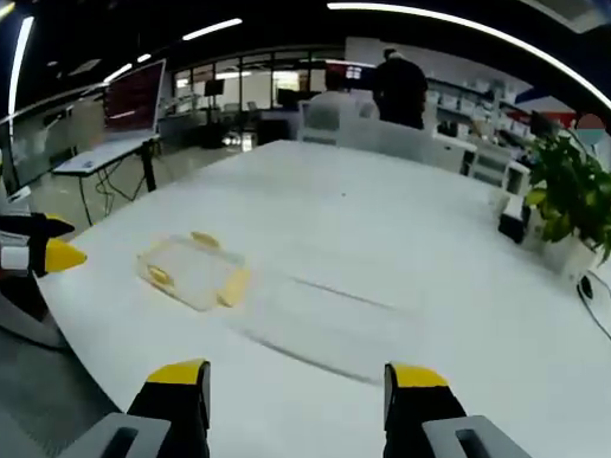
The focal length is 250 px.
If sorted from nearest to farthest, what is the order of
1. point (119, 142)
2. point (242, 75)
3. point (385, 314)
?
point (385, 314) < point (119, 142) < point (242, 75)

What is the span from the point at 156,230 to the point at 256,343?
0.334 metres

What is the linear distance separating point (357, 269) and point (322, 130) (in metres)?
2.262

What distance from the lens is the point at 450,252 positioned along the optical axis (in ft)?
1.332

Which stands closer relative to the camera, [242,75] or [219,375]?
[219,375]

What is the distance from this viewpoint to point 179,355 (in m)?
0.215

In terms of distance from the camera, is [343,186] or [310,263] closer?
[310,263]

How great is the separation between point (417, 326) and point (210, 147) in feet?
16.848

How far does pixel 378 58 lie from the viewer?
4693 millimetres

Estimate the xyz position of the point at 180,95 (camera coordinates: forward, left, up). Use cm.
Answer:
(480.0, 286.3, 326.0)

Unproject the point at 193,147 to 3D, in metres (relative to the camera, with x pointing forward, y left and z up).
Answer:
(4.715, 2.306, 1.770)

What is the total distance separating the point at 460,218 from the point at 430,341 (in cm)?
41.5

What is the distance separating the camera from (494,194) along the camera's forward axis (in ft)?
1.894

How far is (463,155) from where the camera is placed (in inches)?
95.68

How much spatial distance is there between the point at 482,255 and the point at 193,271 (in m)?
0.519

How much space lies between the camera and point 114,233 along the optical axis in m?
0.419

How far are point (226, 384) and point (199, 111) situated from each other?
18.844 feet

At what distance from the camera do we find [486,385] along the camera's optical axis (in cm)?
18.3

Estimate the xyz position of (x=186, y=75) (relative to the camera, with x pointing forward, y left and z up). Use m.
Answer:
(4.727, 2.761, 3.812)

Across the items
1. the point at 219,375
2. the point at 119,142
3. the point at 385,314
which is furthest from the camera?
the point at 119,142

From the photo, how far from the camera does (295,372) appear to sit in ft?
0.697

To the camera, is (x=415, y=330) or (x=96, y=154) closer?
(x=415, y=330)

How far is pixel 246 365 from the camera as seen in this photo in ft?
0.706
